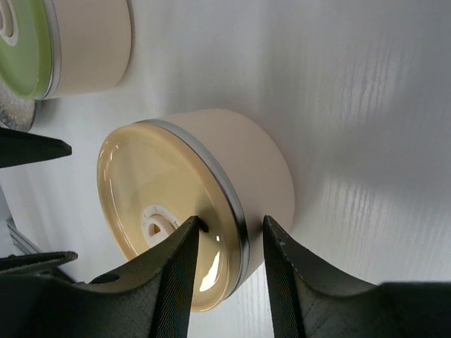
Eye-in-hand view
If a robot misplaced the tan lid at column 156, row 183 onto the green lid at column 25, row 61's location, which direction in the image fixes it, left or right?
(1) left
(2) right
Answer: (2)
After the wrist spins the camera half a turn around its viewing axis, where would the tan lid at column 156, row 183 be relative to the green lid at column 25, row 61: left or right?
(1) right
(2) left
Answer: (2)
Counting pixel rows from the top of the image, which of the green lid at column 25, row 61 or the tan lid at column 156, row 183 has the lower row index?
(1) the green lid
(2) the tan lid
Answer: (1)
